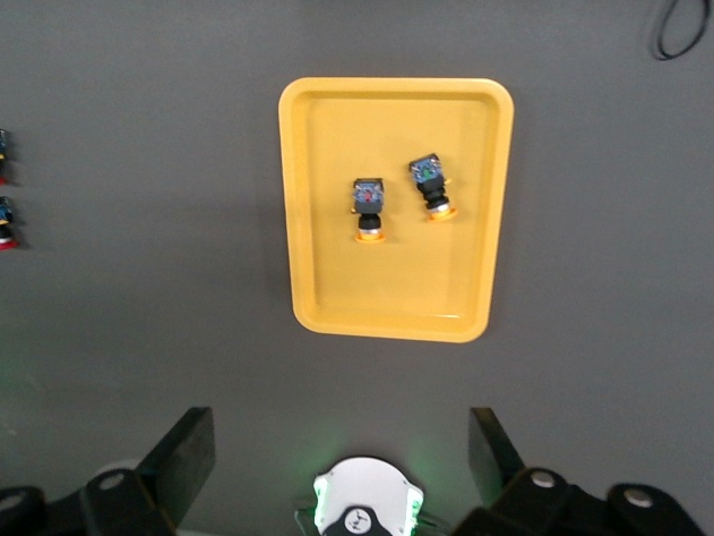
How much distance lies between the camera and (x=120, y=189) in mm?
616

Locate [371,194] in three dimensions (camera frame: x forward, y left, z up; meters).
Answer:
(0.533, -0.018, 0.089)

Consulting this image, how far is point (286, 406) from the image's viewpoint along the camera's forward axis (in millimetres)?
724

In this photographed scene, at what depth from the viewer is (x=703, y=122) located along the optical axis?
18.84 inches

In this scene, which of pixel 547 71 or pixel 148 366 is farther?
pixel 148 366

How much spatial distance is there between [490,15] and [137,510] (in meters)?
0.534

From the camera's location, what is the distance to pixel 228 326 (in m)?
0.680

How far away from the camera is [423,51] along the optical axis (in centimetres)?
49.3

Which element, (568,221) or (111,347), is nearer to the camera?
(568,221)

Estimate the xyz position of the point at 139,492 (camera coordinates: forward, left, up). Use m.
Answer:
(0.102, 0.051, -0.052)

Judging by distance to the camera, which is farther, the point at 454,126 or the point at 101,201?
the point at 101,201

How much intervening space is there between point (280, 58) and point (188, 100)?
132 millimetres

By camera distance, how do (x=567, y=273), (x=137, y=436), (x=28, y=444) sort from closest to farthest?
1. (x=567, y=273)
2. (x=137, y=436)
3. (x=28, y=444)

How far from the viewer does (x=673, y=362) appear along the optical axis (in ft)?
1.950

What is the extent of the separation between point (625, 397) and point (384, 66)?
0.567 meters

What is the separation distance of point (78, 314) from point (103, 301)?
57 millimetres

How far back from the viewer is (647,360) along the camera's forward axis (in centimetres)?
59.9

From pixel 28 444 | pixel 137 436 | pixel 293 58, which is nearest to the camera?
pixel 293 58

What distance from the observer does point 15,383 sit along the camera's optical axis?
796 millimetres

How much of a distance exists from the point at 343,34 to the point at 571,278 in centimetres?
41.5

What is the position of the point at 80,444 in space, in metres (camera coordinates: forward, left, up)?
(0.837, 0.529, -0.338)

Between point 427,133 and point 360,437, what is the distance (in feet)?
1.625

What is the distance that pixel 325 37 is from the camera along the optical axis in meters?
0.503
